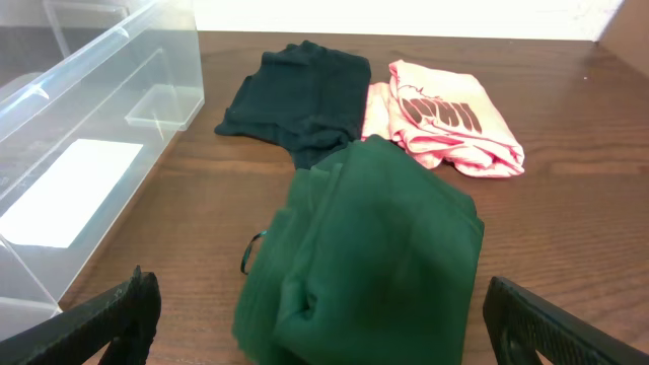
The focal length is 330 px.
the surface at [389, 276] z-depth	0.184 m
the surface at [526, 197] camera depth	0.311 m
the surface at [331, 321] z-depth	0.160 m
